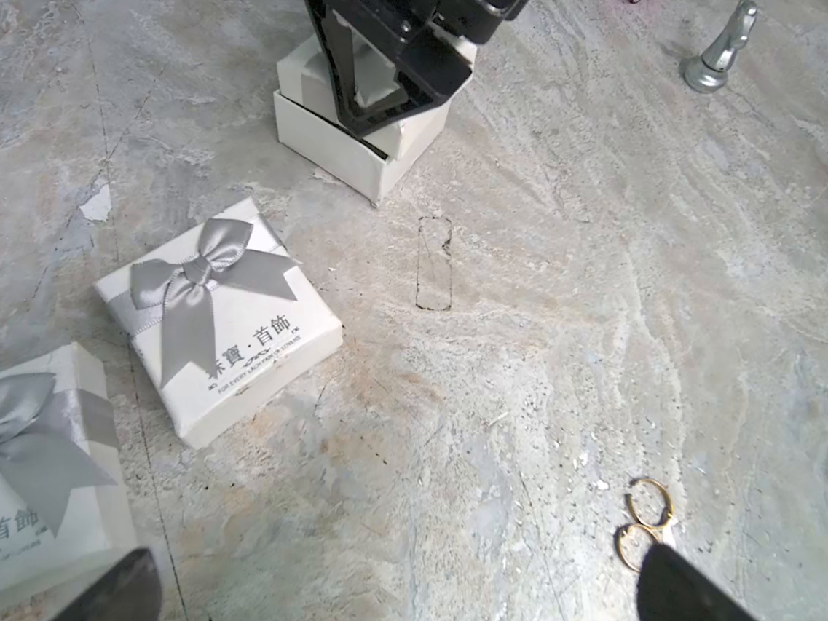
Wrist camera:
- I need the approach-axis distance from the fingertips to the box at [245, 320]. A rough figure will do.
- 4 inches
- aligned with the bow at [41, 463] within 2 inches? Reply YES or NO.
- NO
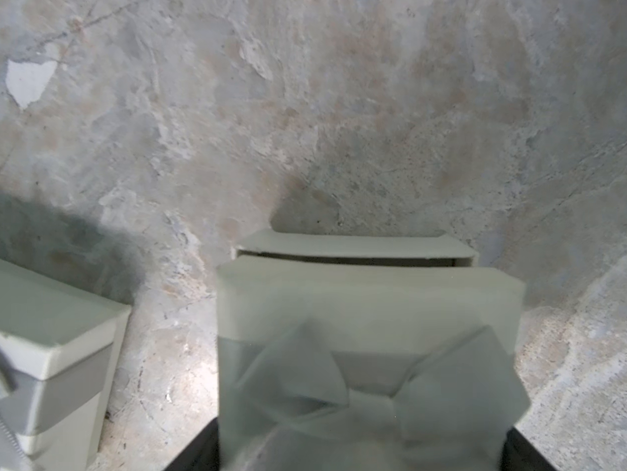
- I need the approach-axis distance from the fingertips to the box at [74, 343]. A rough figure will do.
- 1 inch
